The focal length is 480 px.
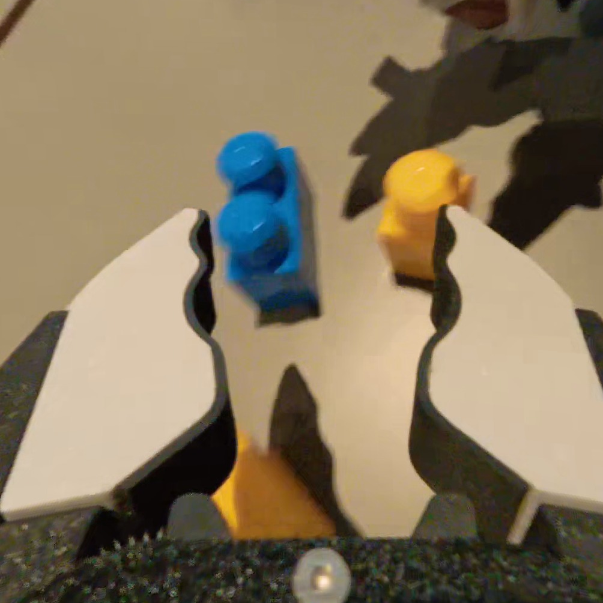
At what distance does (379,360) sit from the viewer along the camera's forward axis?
20.6cm

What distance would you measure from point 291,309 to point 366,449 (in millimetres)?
70

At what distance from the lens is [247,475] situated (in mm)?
176

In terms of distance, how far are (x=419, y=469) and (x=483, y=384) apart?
0.056ft

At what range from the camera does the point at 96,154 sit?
303 mm

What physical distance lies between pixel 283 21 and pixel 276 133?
0.316 ft

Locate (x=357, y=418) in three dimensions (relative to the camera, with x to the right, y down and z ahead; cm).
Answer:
(2.4, 4.6, 19.9)

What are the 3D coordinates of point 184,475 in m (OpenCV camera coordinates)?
(-0.016, 0.024, 0.072)

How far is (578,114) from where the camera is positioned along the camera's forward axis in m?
0.22

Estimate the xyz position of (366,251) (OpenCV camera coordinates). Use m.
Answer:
(0.032, -0.025, 0.226)

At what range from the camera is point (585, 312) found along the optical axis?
91 mm

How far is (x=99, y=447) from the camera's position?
0.07m

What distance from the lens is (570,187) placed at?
20.8 cm

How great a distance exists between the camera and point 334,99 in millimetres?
267

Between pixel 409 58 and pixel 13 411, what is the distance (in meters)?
0.27

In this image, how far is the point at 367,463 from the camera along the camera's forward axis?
193 mm
